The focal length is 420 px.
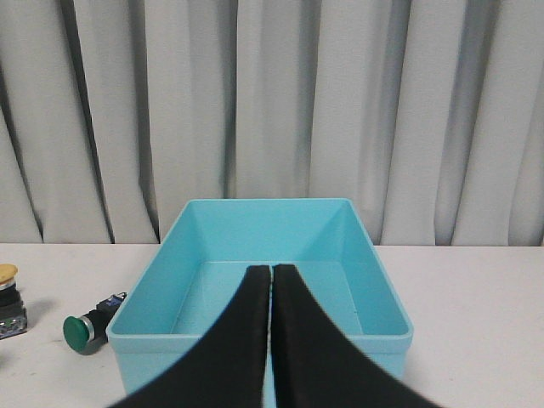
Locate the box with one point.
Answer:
[187, 342]

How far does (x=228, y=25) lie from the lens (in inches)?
22.38

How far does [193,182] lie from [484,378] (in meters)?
0.44

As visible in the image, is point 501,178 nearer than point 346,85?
No

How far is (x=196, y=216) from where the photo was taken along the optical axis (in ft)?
2.00

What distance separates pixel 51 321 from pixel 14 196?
238 millimetres

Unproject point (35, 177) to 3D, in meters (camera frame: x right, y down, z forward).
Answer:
(-0.356, -0.026, 0.641)

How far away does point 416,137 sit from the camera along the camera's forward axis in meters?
0.61

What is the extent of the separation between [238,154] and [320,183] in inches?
5.15

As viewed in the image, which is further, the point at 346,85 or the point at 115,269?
the point at 115,269

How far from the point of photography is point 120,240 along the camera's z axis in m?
0.68

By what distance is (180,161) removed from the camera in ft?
2.04

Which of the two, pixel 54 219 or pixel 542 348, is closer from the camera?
pixel 542 348

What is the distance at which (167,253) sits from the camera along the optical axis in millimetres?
478

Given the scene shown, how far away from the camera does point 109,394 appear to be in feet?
1.30

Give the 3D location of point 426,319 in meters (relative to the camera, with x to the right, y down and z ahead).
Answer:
(0.188, 0.150, 0.505)

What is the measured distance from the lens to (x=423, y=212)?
26.33 inches

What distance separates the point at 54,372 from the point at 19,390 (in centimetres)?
3.3
